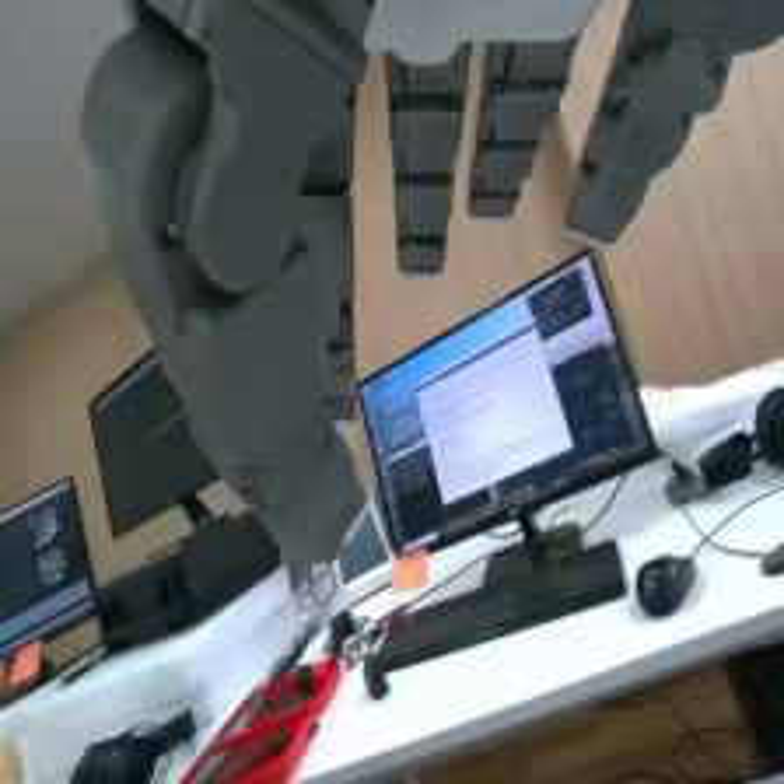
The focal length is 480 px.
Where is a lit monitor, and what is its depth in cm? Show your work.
Pixel: (481, 421)
Edges: (376, 458), (622, 357)
Size in the image = √((622 − 376)² + (458 − 357)²) = 266 px
Real size ≈ 52.7 cm
Distance = focal length × real size ÷ size in the image = 480 × 52.7 ÷ 266 = 95.1 cm
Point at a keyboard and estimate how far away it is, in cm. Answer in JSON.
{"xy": [498, 614], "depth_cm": 76.7}
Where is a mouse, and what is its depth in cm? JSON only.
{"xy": [666, 586], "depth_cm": 59.3}
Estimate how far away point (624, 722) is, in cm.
161.8
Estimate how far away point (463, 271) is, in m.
2.685
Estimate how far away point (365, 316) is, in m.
2.840
